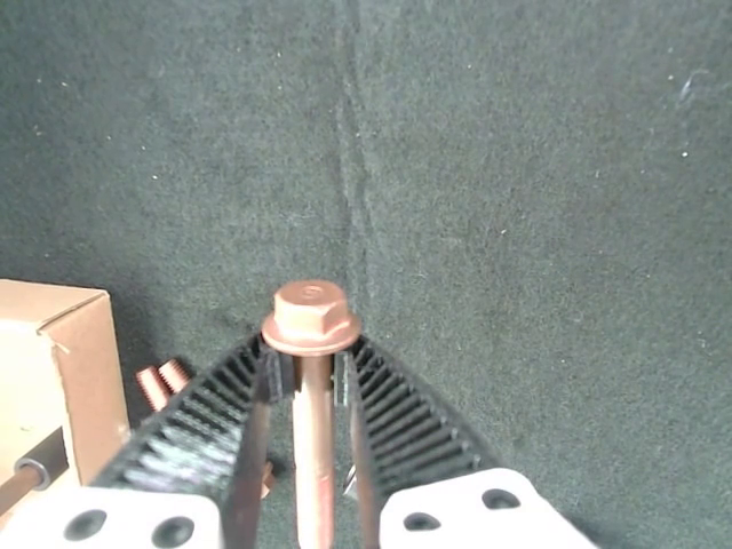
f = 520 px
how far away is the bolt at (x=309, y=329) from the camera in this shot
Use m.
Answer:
about 0.116 meters
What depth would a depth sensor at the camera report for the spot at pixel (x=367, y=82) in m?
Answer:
about 0.200 meters
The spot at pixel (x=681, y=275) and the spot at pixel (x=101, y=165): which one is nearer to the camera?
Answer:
the spot at pixel (x=681, y=275)
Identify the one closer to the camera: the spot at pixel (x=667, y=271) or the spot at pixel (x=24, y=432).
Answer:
the spot at pixel (x=667, y=271)
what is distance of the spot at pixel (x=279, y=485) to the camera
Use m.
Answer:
about 0.251 meters
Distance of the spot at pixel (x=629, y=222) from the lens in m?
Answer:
about 0.182 meters
